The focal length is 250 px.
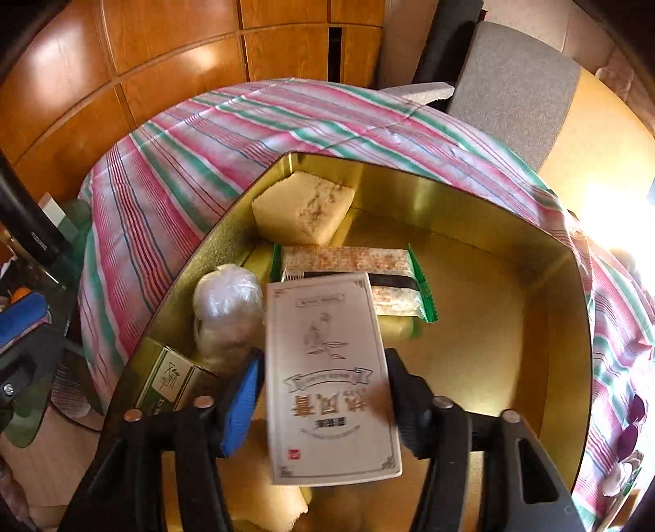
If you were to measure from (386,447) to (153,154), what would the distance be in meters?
0.468

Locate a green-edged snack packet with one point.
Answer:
(368, 266)

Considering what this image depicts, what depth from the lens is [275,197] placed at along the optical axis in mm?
178

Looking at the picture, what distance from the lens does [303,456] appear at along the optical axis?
0.080 m

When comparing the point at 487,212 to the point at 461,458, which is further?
the point at 487,212

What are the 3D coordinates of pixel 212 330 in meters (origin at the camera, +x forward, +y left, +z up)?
(0.134, 0.063, -0.025)

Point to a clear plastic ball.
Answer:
(227, 303)

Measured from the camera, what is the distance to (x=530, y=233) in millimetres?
154

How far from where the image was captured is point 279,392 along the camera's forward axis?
94 millimetres

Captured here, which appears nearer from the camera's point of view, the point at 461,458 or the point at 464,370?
the point at 461,458

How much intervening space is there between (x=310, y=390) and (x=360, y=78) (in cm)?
123.7

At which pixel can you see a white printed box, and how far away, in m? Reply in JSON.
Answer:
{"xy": [328, 376], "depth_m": 0.097}

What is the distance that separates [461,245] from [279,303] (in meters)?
0.171

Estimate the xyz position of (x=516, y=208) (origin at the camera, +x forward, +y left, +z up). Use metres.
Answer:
(0.229, -0.238, 0.096)

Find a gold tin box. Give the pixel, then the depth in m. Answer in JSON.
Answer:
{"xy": [470, 196], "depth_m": 0.163}

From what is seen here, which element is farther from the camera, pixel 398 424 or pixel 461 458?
pixel 398 424

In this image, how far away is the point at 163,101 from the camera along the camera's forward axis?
444mm

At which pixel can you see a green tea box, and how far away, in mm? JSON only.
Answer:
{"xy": [170, 381], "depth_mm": 114}

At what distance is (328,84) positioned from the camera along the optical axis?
0.396 metres

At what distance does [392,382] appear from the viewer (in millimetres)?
92

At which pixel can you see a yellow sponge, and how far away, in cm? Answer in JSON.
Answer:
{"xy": [305, 211], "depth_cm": 17.6}

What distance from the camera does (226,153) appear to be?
0.924 feet

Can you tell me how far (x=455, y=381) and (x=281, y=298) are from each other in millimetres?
126
